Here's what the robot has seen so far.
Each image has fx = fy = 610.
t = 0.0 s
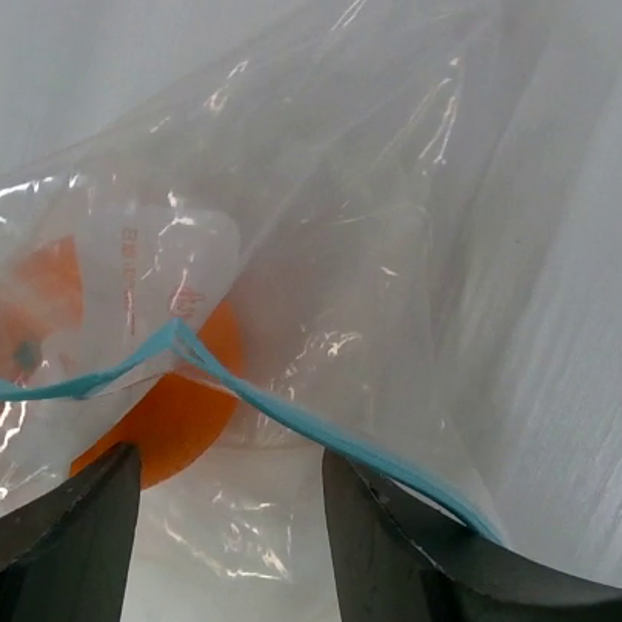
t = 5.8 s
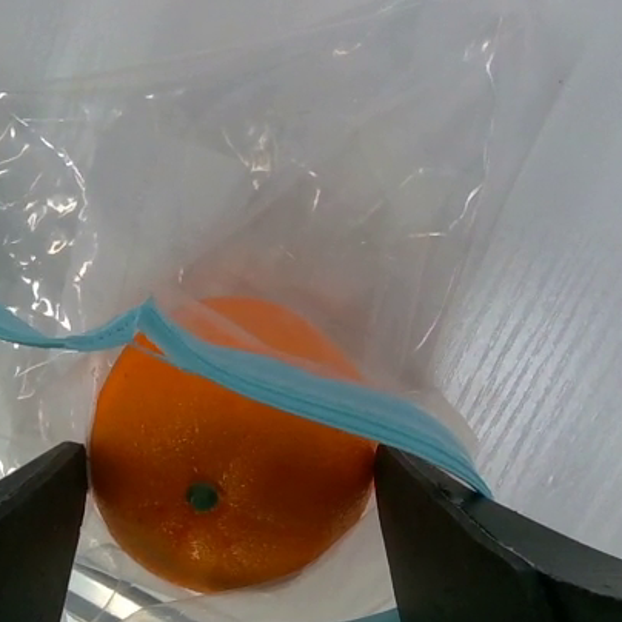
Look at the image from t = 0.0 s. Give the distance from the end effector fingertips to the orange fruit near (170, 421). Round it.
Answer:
Approx. 0.02 meters.
